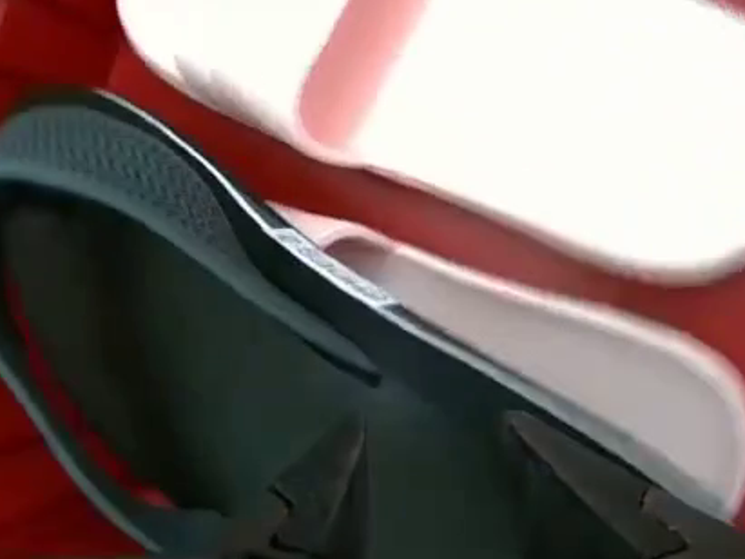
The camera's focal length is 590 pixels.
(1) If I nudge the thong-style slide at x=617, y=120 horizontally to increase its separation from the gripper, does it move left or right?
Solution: right
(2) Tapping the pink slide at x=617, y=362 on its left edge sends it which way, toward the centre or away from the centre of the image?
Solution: away from the centre
